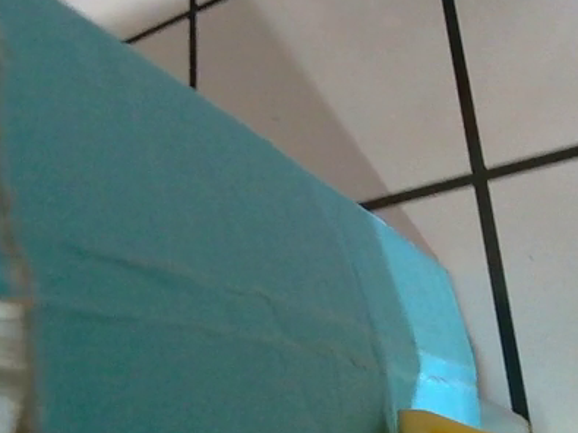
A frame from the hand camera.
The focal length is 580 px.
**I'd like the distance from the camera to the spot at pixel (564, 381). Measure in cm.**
Close to 12.8 cm.

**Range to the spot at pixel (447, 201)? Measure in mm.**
Maybe 157 mm.

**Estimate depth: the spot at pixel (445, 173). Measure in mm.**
The camera is 159 mm from the spot at pixel (445, 173).

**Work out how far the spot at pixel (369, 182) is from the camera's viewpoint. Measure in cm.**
That's 17.2 cm.

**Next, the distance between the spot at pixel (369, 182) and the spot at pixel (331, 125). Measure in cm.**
roughly 2.5 cm

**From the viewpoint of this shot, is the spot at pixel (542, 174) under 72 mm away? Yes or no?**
No.

